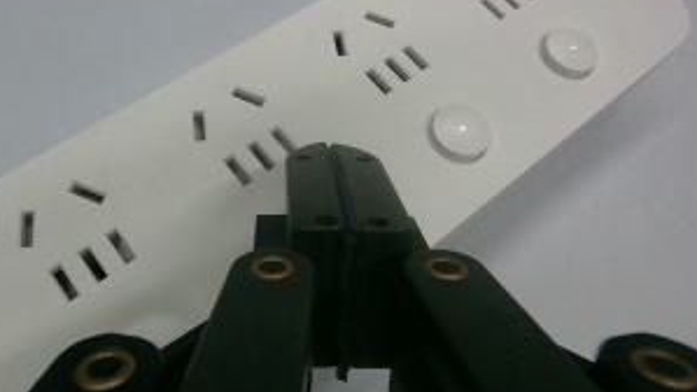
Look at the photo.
<question>Quick check: how far is the power strip near 150,183 from the round button near 460,131 (metres)? Round it.</question>
<answer>0.08</answer>
<question>Give me the range from the camera to the round button near 460,131. (Unit: metres) Round it.</question>
<answer>0.12</answer>
